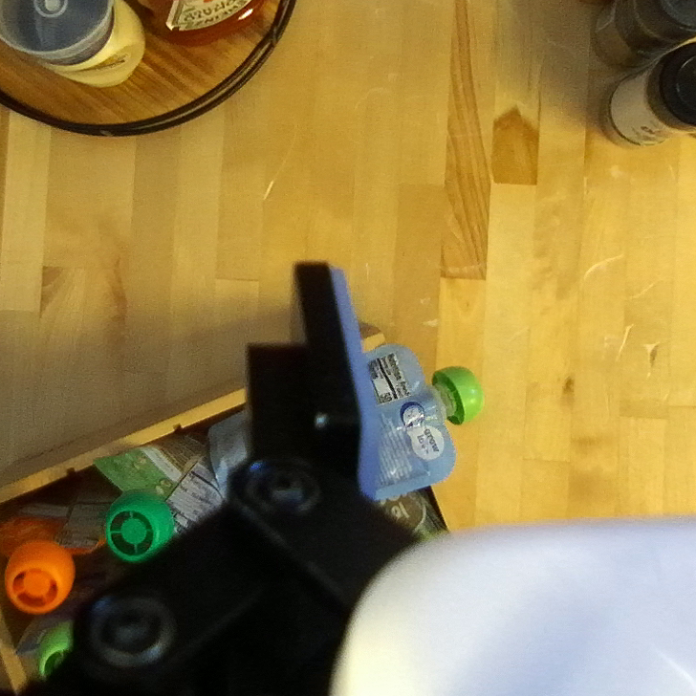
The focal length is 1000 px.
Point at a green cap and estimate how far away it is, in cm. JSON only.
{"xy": [140, 519], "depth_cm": 48.5}
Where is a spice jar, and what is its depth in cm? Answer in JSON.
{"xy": [682, 93], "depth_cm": 51.7}
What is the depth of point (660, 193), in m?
0.620
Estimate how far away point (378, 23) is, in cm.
63.8
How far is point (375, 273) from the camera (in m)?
0.634
